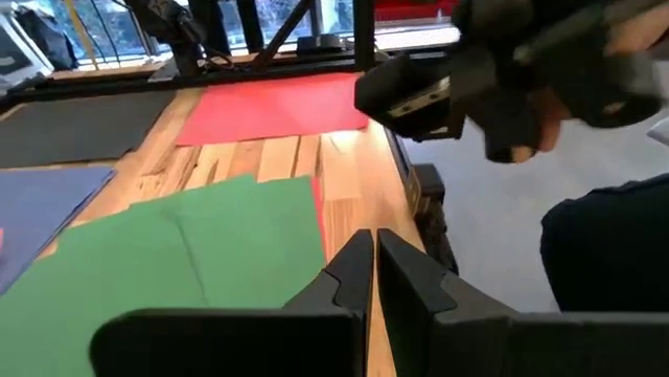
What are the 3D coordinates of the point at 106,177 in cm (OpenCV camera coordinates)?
(-33.1, -2.1, 48.0)

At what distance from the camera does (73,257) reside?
14.40 inches

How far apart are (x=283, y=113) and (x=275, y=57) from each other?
254 mm

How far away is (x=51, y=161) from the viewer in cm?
52.3

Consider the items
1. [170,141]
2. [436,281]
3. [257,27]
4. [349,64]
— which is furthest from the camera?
[257,27]

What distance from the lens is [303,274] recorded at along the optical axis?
13.06 inches

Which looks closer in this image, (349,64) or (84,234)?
(84,234)

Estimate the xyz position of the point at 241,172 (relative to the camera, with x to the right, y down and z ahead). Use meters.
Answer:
(-0.133, -0.027, 0.473)

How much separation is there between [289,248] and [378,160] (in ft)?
0.622

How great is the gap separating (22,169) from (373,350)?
0.585 metres

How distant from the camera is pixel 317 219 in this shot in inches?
15.39

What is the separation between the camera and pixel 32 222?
413 millimetres

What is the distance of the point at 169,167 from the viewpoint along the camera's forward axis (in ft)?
1.619

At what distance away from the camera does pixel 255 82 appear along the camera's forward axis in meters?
0.725

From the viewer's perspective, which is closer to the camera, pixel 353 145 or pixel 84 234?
pixel 84 234

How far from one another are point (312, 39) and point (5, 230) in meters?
0.680

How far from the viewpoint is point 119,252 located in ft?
1.207

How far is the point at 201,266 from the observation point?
13.65 inches

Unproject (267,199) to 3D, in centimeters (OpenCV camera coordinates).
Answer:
(-8.8, 0.9, 42.2)

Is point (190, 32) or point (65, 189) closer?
point (65, 189)

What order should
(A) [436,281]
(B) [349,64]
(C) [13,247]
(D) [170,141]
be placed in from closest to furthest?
(A) [436,281] → (C) [13,247] → (D) [170,141] → (B) [349,64]

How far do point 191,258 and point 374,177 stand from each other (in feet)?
0.783

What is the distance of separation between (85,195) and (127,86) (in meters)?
0.379
